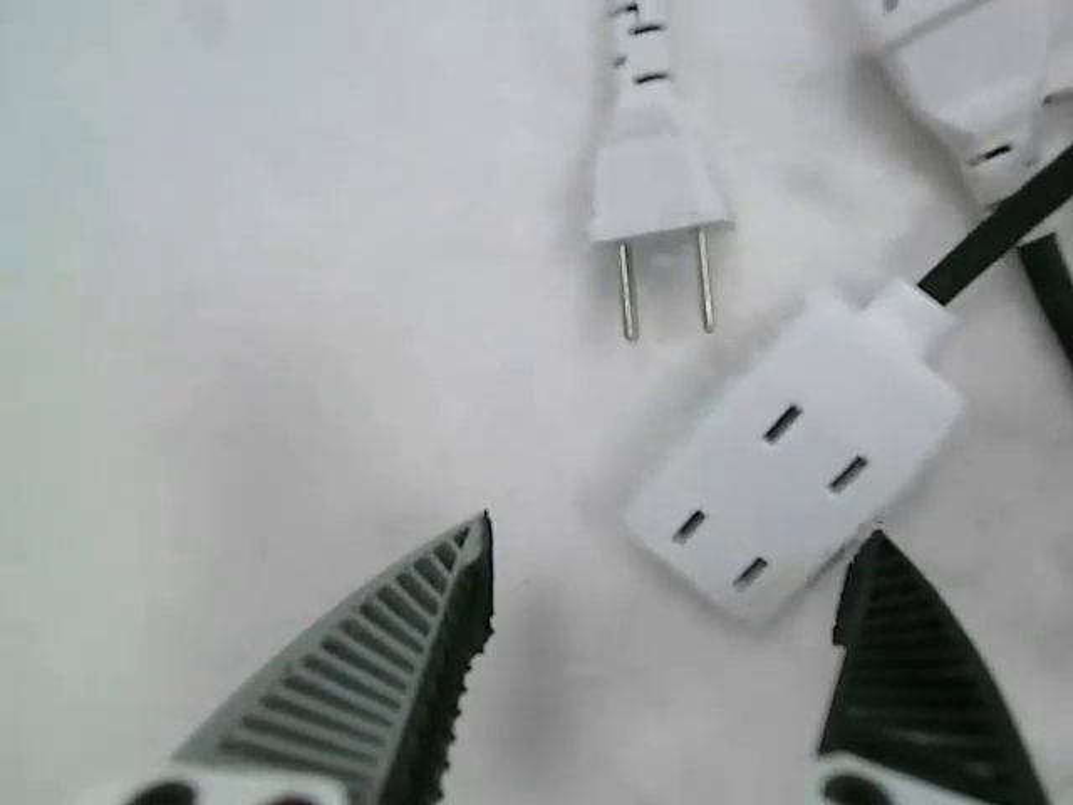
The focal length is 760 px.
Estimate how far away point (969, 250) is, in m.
0.107
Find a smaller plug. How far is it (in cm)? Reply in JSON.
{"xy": [658, 188], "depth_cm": 11.0}
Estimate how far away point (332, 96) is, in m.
0.122
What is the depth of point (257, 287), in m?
0.129
